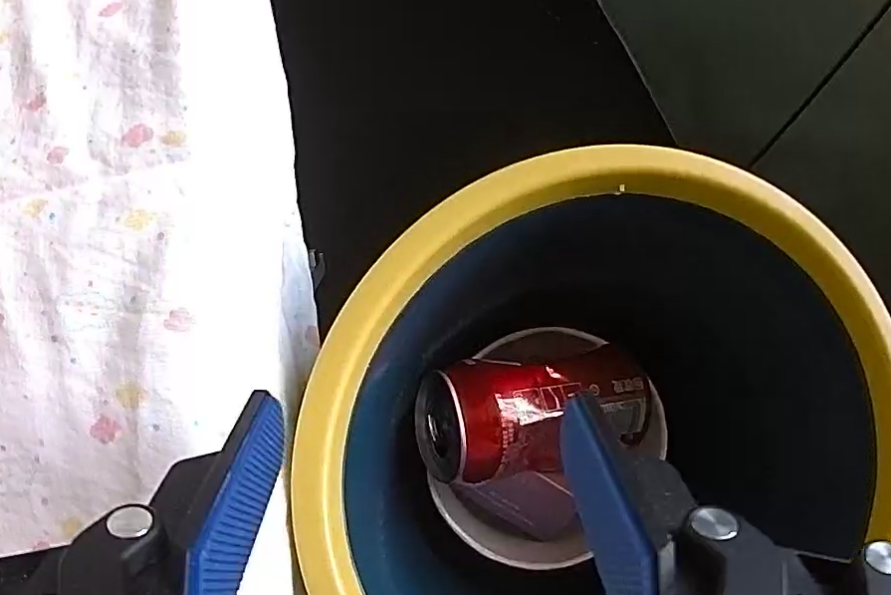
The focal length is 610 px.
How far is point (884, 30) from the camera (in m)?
0.382
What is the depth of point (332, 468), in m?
0.180
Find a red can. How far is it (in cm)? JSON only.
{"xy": [484, 413], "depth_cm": 25.9}
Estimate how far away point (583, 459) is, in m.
0.102
